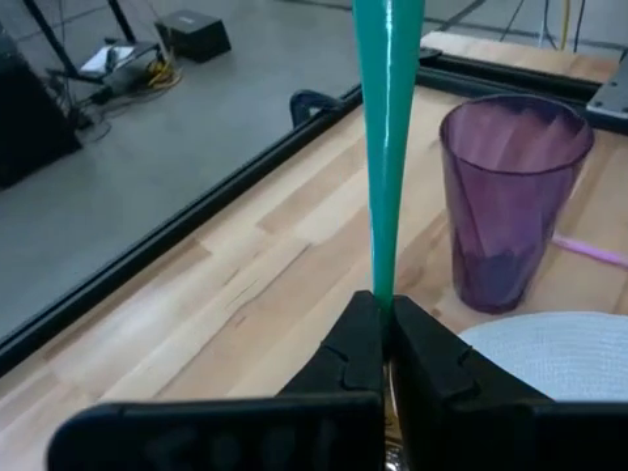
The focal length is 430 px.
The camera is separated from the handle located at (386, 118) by 9.3 centimeters.
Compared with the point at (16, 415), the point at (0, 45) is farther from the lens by 188.3 centimeters.
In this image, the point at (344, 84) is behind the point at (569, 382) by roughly 222.2 centimeters.
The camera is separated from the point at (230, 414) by 3.6 centimeters.
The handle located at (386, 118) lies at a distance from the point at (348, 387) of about 5.9 centimeters.
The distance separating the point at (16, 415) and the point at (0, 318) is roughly 162.3 centimeters.
